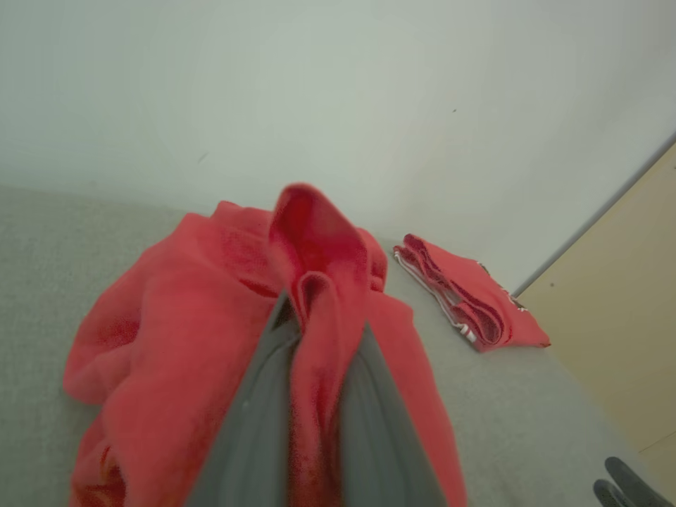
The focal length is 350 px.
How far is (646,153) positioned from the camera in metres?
1.081

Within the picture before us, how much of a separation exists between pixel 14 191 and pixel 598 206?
4.846ft

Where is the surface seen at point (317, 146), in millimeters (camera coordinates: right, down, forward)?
(-34, -164, 525)

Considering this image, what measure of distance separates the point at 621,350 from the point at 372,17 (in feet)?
4.026

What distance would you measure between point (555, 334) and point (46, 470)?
1439 millimetres

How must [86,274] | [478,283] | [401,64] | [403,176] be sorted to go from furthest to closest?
[403,176] > [401,64] > [478,283] > [86,274]

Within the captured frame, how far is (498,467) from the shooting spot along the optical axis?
0.263 metres

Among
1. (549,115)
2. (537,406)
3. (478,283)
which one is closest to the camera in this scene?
(537,406)

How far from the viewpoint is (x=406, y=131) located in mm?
591

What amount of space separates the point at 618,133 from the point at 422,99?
0.700 m

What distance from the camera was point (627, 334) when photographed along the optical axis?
1083mm

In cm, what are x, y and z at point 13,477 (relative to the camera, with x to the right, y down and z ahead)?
(-12.8, 8.9, 11.3)

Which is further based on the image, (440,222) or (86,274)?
(440,222)

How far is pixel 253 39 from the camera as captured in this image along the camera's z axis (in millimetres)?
393

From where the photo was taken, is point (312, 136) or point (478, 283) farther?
point (312, 136)

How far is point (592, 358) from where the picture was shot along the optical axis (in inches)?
45.09

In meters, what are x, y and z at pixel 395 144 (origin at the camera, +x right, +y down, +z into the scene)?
(0.096, -0.187, 0.597)

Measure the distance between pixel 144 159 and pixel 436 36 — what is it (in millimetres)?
443

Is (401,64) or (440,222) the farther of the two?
(440,222)

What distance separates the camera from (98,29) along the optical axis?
31.6 centimetres

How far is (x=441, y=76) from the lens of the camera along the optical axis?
1.814ft

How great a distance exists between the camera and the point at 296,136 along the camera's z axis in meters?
0.497

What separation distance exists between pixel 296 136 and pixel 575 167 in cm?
81.7
